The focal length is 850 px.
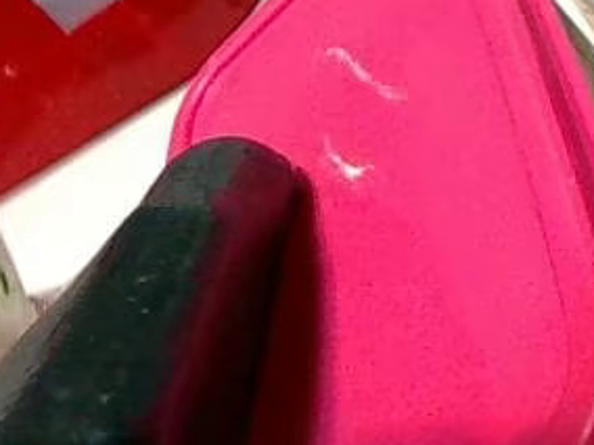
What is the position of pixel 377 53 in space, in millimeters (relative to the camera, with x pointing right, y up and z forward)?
(11, 23, 114)

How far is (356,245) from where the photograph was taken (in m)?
0.10

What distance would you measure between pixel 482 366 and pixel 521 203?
17 millimetres

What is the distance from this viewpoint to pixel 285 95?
126 millimetres

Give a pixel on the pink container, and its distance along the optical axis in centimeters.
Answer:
(442,303), 8.8 centimeters

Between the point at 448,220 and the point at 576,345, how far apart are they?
0.02 metres

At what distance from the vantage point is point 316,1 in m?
0.13

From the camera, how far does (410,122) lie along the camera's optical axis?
0.10 m

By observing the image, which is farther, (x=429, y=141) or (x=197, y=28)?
(x=197, y=28)

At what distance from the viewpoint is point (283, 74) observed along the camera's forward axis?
129mm

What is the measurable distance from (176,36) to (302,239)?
0.32 m

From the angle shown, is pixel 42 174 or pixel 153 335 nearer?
pixel 153 335

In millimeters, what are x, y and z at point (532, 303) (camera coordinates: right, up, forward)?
(22, -8, 79)

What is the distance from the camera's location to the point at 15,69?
0.42m

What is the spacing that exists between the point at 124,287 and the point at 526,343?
0.04 metres

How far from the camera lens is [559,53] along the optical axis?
9.5 cm

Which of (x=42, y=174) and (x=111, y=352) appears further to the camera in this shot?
(x=42, y=174)

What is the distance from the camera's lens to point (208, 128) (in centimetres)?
13.8
